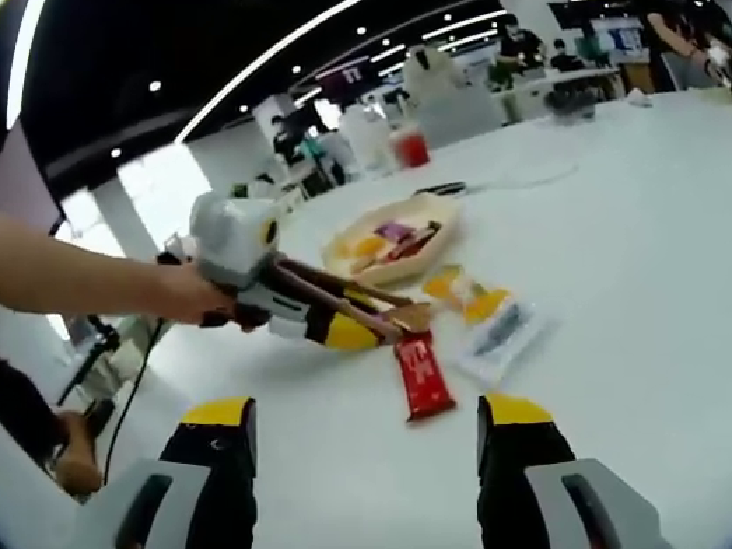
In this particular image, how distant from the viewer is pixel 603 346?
0.487 ft

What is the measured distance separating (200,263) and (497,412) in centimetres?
25.0

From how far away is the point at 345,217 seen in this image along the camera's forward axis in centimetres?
70.3

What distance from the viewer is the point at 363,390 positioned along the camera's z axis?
0.231 metres

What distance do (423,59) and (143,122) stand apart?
400.7 centimetres

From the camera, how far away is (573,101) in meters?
0.529

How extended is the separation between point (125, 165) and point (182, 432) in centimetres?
550.2

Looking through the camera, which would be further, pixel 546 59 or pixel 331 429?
pixel 546 59

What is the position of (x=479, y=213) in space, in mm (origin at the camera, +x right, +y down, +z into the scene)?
(162, -86, 396)

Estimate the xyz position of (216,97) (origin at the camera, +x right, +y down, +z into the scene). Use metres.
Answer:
(-2.398, -2.786, 3.657)

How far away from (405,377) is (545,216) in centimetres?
25.8

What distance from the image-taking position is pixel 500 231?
1.085 ft

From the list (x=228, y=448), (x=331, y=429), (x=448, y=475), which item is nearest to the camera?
(x=228, y=448)

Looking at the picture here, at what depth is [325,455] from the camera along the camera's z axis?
188 mm

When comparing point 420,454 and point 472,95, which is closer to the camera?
point 420,454

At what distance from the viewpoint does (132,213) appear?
141.60 inches

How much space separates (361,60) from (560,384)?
3.183 metres

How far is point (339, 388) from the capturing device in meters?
0.244

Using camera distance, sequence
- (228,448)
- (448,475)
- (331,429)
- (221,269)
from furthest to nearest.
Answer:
(221,269), (331,429), (448,475), (228,448)

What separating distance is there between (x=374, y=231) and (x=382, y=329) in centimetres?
23.8

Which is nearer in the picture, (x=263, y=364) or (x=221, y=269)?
(x=221, y=269)

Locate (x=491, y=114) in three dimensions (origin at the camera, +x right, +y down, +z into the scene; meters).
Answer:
(0.663, -0.836, 1.292)

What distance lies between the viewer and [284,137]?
3793mm
